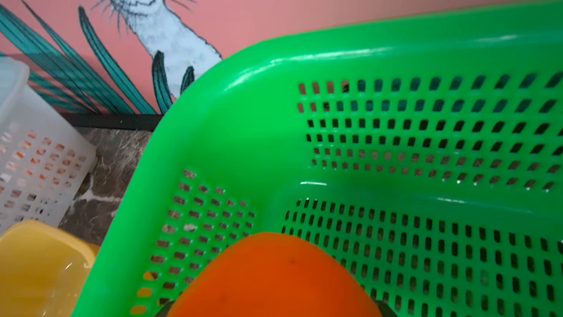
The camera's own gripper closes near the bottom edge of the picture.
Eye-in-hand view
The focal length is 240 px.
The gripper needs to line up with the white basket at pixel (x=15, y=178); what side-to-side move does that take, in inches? Should be 9.5 inches to the left.
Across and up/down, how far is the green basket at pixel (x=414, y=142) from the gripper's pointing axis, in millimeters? It's 76 millimeters to the right and 44 millimeters up.
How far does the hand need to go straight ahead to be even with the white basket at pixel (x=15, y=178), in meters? The white basket at pixel (x=15, y=178): 0.134 meters.
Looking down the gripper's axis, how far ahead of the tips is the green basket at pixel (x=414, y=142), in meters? It's 0.061 meters.
